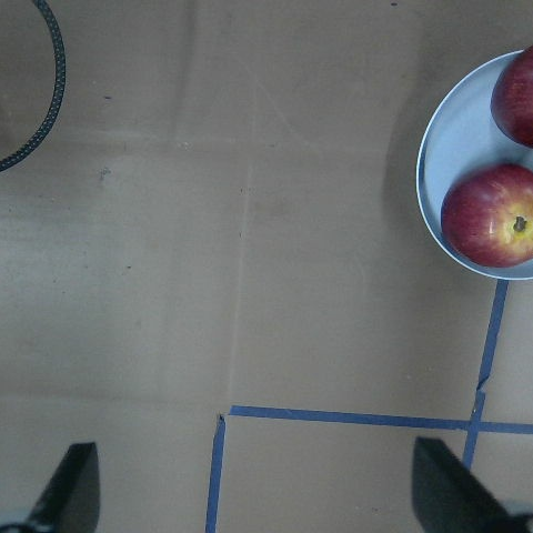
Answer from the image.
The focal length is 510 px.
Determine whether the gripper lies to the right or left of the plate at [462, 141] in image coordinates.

left

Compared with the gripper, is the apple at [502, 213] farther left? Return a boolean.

False

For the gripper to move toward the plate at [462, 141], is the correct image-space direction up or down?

up

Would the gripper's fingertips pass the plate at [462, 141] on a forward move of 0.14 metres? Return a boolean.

False

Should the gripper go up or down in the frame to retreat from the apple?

down

